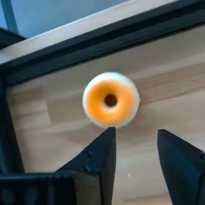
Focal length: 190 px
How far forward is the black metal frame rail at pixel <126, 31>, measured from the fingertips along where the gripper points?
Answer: 11.5 cm
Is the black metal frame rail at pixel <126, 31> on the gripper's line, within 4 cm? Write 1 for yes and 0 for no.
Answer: 0
